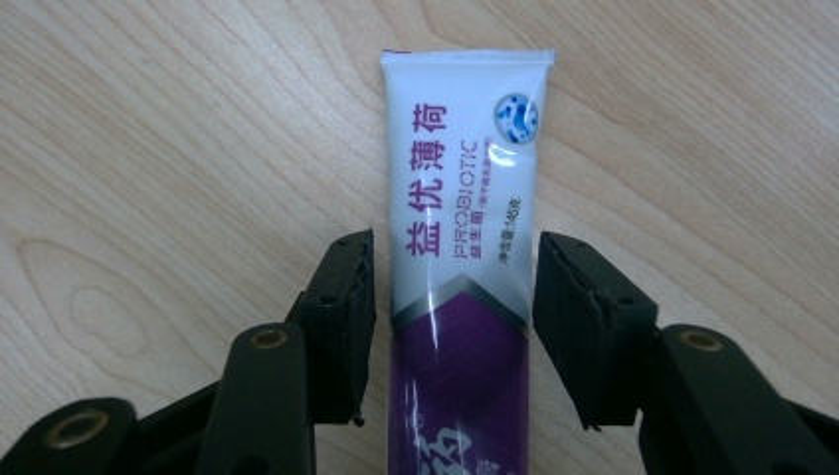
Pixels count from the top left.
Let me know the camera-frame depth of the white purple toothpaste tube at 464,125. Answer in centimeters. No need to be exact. 10 cm.
